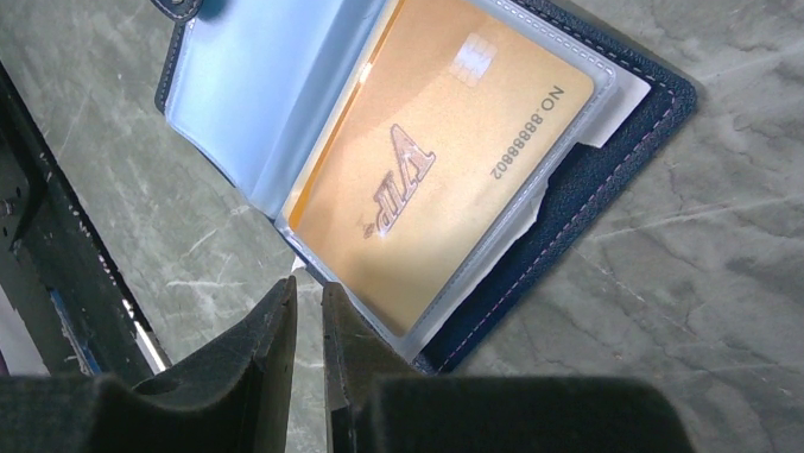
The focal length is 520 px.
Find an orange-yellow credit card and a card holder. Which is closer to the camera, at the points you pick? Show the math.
Orange-yellow credit card: pixel (463, 99), depth ≈ 12.8 cm
Card holder: pixel (282, 56), depth ≈ 15.9 cm
Depths: 12.8 < 15.9
Answer: orange-yellow credit card
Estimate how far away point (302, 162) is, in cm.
16.5
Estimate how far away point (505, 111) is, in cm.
12.2
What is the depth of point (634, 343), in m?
0.125
